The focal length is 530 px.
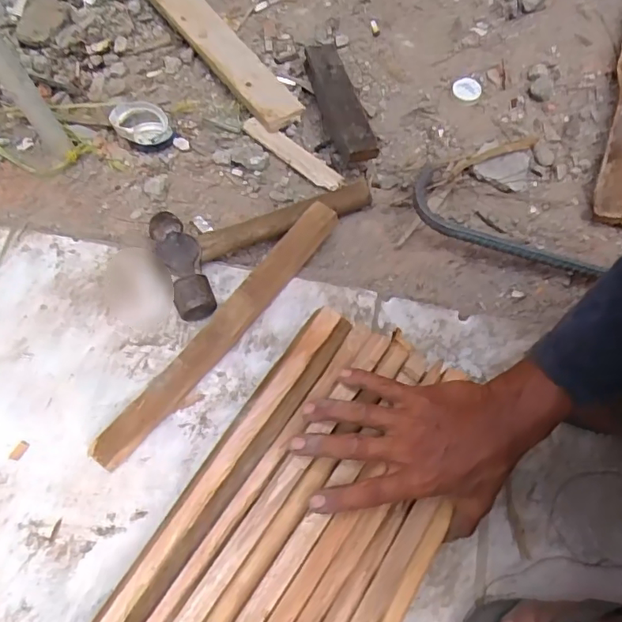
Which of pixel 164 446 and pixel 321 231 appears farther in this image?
pixel 321 231

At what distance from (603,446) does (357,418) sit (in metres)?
0.259

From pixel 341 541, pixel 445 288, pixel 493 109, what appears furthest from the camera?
pixel 493 109

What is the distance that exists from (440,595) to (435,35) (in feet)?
2.368

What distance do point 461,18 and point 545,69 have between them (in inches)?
5.82

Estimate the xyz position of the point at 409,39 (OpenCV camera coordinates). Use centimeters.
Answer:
(14.4, -39.6, 77.4)

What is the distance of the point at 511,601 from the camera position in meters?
0.451

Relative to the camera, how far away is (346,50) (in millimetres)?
753

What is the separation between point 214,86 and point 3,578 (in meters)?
0.615

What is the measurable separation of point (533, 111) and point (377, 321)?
39.9 centimetres

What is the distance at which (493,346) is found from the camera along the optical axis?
541 mm

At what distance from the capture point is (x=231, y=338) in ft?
1.740

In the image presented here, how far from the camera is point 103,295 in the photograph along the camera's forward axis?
0.561 metres

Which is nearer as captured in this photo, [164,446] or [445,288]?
[164,446]

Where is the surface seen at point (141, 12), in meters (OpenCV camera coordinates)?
(-0.245, -0.434, 0.780)

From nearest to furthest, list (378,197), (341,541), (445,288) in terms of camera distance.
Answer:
(341,541), (445,288), (378,197)

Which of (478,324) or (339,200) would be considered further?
(339,200)

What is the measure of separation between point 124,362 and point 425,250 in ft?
1.120

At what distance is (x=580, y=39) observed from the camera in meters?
0.766

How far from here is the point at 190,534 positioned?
43.7cm

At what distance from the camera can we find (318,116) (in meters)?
0.718

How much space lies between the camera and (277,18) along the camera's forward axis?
0.785 m

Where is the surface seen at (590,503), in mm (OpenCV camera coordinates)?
(257, 177, 484)
